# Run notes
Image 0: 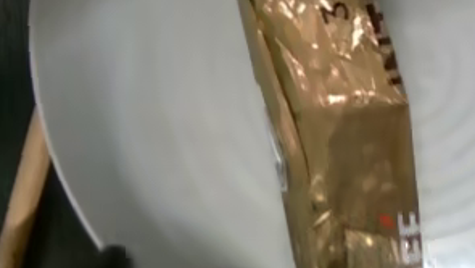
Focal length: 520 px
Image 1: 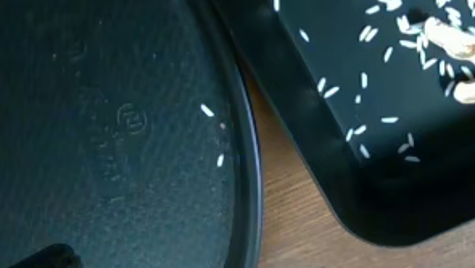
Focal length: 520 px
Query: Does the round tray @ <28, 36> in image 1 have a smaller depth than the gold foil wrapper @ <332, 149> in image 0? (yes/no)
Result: No
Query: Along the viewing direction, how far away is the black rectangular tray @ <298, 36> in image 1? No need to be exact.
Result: 22 centimeters
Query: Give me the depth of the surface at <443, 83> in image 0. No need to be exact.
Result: 14 centimeters
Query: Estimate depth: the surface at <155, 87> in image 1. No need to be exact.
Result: 24 centimeters
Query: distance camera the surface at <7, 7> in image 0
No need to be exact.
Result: 16 centimeters
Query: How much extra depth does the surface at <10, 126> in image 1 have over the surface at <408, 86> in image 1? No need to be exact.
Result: 5 centimeters
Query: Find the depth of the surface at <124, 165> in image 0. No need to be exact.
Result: 16 centimeters
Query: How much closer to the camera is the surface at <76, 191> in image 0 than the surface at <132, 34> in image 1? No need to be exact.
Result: 8 centimeters
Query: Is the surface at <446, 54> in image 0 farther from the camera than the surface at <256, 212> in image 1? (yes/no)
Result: No
